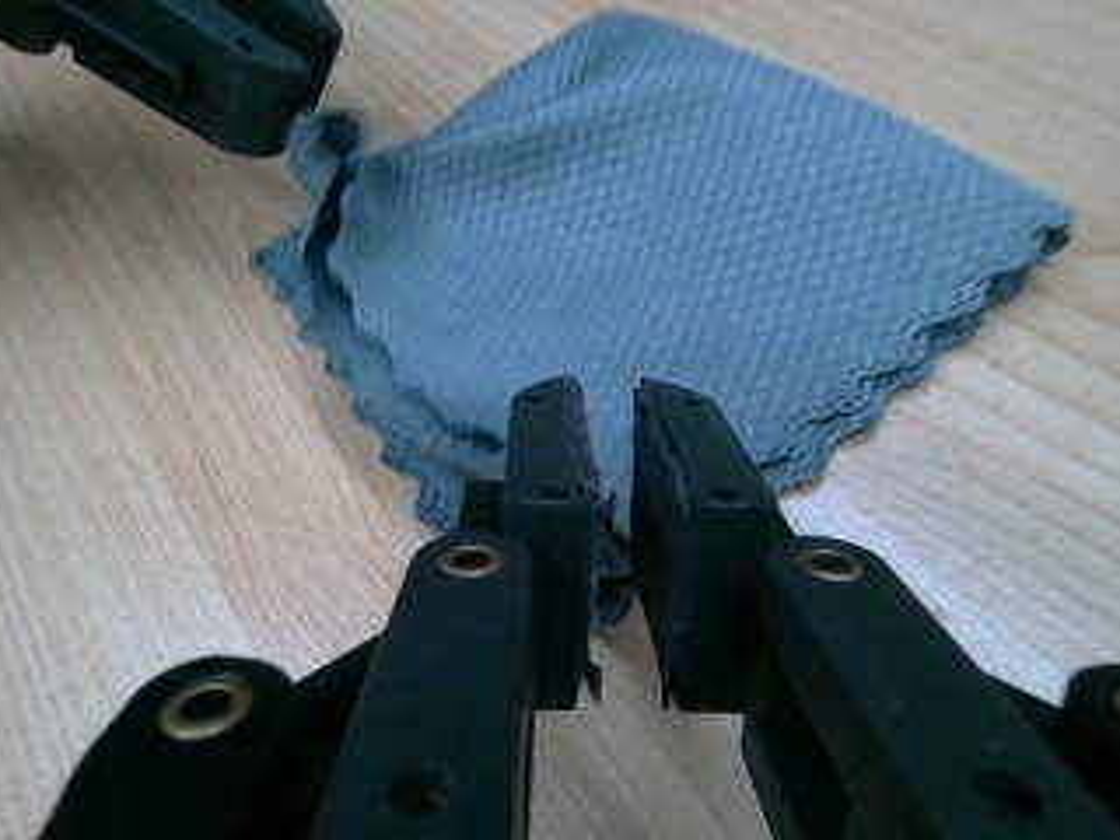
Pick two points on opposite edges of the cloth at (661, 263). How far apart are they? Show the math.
True span ≈ 13.1 cm
Endpoints: (341, 376), (968, 156)
Span in pixels = √((968 - 341)² + (376 - 156)²) = 664 px
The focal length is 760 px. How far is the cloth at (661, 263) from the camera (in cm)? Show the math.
Distance from the camera = focal length × true span / span in pixels = 760 × 13.1 / 664 = 15.0 cm
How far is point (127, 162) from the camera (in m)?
0.211
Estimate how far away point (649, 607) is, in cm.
8.6
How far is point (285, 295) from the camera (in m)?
0.170
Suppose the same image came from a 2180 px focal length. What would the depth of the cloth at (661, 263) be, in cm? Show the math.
Distance from the camera = focal length × true span / span in pixels = 2180 × 13.1 / 664 = 43.0 cm
